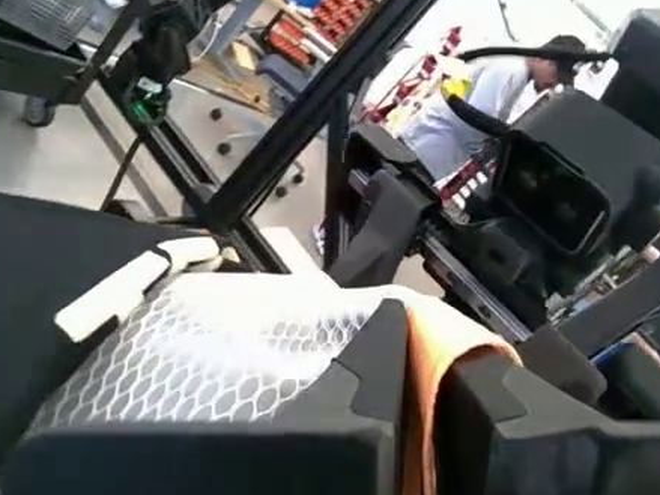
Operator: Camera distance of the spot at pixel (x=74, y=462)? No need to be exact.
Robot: 4 centimeters or so.
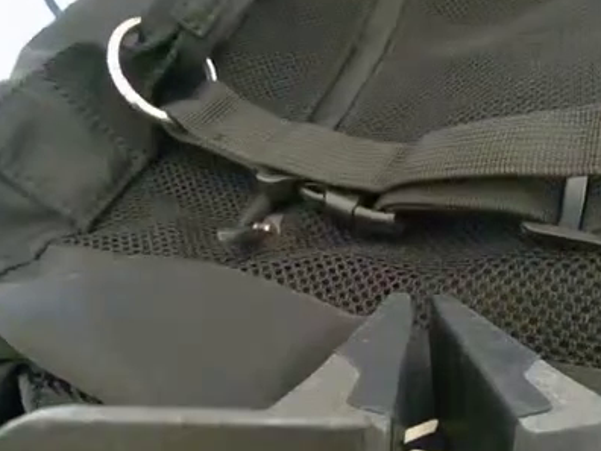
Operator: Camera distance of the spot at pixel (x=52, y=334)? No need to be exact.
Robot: 14 centimeters or so.
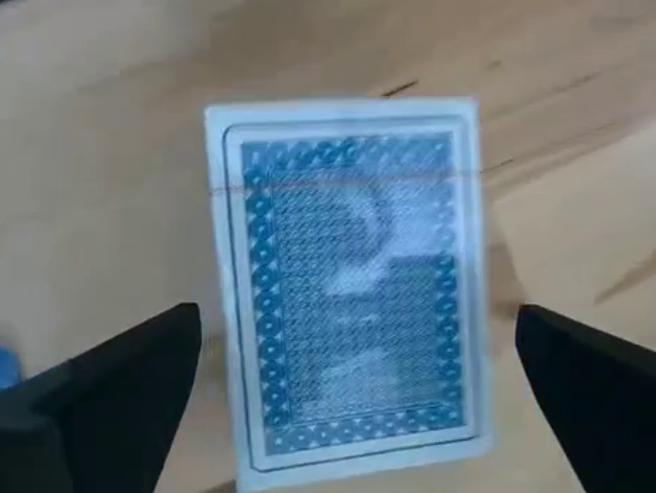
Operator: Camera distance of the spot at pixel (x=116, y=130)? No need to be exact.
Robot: 11 centimeters or so.
